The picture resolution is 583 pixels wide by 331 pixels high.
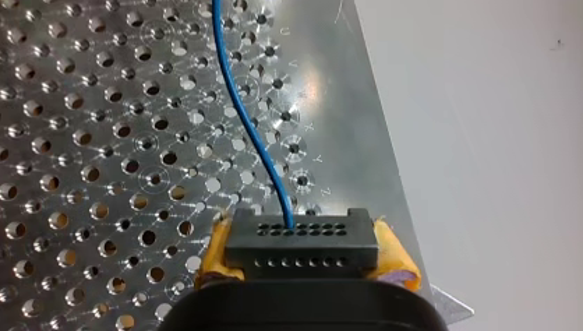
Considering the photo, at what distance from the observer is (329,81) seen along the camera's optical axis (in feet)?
0.85

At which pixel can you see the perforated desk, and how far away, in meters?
(82, 138), 0.226 meters

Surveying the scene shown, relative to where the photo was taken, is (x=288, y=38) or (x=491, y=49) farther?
(x=491, y=49)

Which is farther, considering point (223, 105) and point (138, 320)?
point (223, 105)

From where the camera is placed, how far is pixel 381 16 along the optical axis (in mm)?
281

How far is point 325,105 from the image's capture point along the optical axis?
0.840ft

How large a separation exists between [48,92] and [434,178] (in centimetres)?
23.3

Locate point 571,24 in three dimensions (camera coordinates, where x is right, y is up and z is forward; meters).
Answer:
(0.213, 0.107, 0.321)

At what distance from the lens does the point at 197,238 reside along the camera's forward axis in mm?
229

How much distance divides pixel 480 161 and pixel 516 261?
0.07 metres

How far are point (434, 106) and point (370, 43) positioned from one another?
0.06 metres

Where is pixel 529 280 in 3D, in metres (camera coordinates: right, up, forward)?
(0.162, -0.078, 0.284)

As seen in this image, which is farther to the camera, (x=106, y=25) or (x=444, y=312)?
(x=444, y=312)

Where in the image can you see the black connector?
(301, 240)

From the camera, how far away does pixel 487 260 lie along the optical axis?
27.9 centimetres

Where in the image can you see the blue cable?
(241, 112)

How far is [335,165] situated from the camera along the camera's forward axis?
25.2 centimetres

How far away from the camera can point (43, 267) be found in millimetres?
212

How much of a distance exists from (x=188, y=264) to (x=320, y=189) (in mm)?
85

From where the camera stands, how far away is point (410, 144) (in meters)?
0.27
